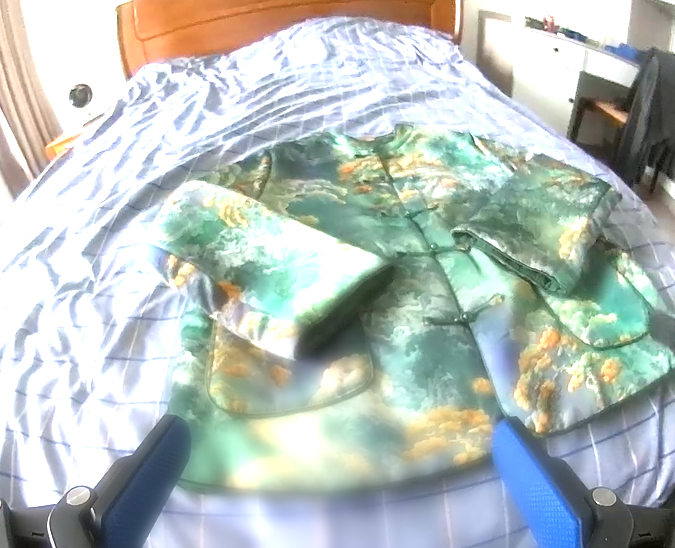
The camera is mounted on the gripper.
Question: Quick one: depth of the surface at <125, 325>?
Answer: About 354 mm.

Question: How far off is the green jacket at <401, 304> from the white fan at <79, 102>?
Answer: About 2281 mm.

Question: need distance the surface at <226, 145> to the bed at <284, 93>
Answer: About 479 mm.

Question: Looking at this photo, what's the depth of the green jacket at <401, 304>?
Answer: About 329 mm.

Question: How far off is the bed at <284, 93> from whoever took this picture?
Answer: About 1033 mm.

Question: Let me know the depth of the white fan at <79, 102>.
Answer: About 1558 mm.

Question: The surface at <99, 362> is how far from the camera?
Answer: About 322 mm.

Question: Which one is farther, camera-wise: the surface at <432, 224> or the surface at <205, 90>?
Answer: The surface at <205, 90>.

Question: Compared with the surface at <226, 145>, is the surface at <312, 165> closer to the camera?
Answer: Yes.

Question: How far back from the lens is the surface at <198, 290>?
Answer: About 327 mm.

